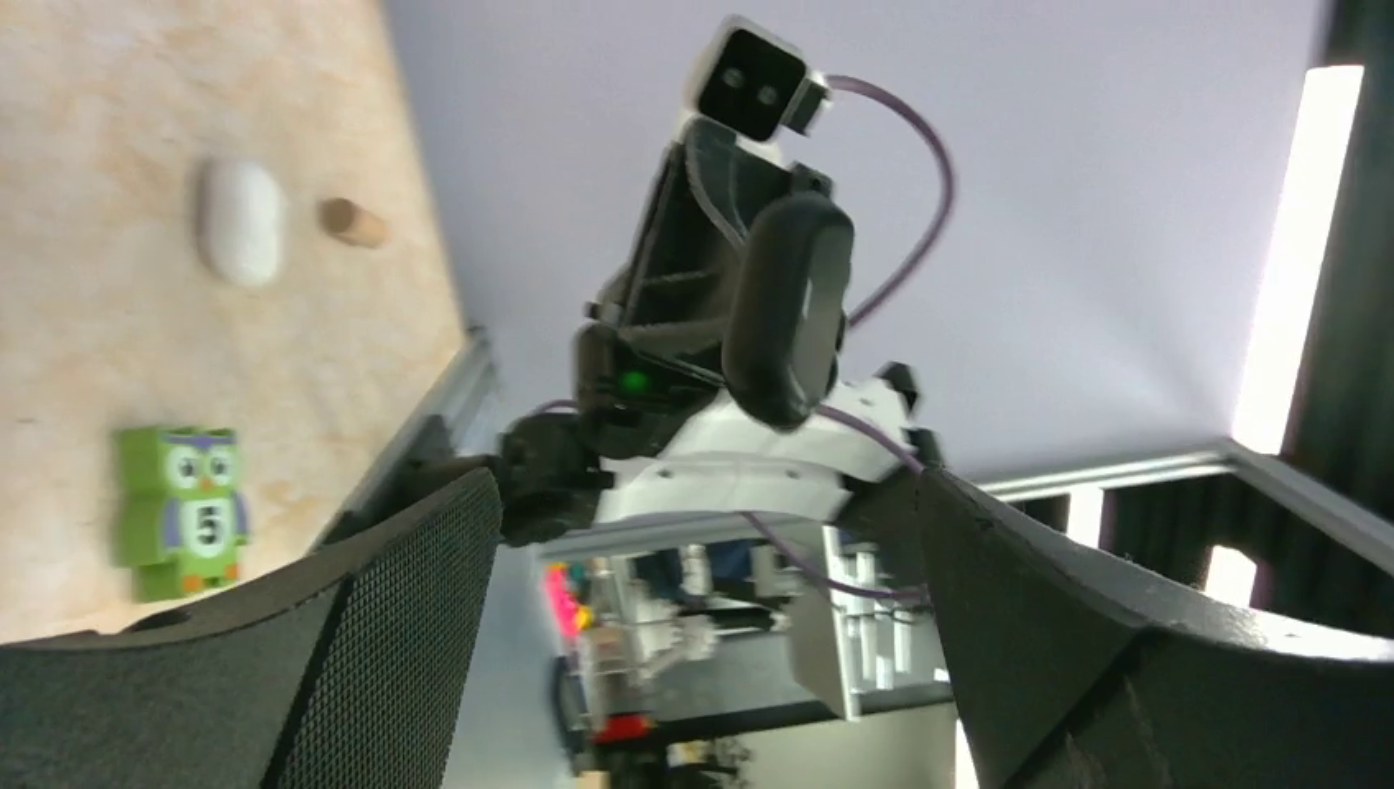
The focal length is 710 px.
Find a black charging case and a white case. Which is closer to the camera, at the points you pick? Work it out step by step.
Black charging case: pixel (789, 313), depth: about 19.0 cm
White case: pixel (242, 219), depth: about 35.0 cm
Comparison: 19.0 < 35.0
Answer: black charging case
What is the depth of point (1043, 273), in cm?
81.6
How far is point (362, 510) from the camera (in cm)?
45.0
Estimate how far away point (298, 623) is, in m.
0.075
